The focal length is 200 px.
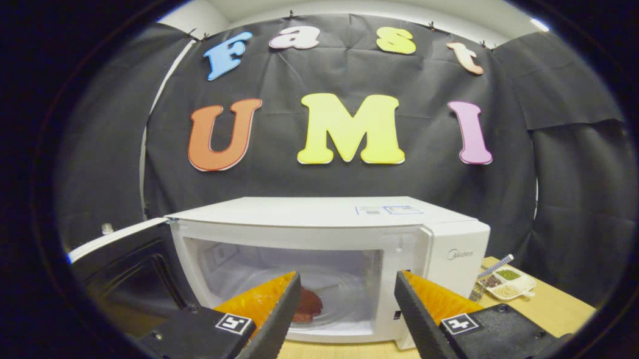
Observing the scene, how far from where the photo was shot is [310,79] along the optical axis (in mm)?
664

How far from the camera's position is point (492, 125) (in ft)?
1.788

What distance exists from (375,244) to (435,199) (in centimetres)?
51.6

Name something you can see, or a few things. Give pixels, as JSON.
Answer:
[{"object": "white microwave", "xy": [327, 219]}]

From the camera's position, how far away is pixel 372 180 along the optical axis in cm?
60.8

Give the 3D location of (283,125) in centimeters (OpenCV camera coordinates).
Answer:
(-12.6, -21.1, 64.5)

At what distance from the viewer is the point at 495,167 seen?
54.1 centimetres

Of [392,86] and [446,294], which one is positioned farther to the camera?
[392,86]

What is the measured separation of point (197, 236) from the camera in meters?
0.199

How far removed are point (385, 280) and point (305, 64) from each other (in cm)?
84.0

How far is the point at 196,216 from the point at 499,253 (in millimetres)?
1033

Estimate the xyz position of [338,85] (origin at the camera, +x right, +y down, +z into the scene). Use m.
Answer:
(0.058, -0.402, 0.651)

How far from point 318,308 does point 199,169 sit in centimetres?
61.1

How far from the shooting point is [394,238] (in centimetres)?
18.0

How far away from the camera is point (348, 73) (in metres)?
0.652

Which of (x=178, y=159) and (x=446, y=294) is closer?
(x=446, y=294)

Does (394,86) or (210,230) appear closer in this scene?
(210,230)

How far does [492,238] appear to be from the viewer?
1.720 ft
